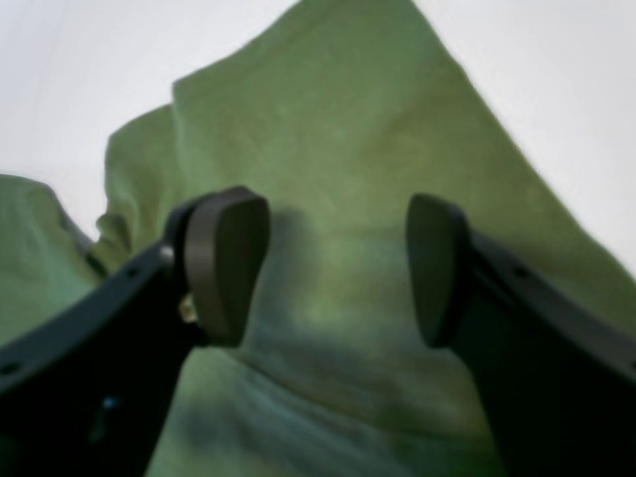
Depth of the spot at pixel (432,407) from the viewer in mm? 117
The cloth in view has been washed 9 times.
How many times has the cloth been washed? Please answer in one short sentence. The cloth has been washed 9 times.
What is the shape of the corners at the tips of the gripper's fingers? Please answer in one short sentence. The corners at the tips are rounded.
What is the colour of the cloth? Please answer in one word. Green
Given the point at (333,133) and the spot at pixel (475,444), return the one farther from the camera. point at (333,133)
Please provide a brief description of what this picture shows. The picture shows two dark gripper fingers positioned over a wrinkled green cloth lying on a pale surface.
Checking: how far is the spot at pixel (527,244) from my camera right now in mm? 114
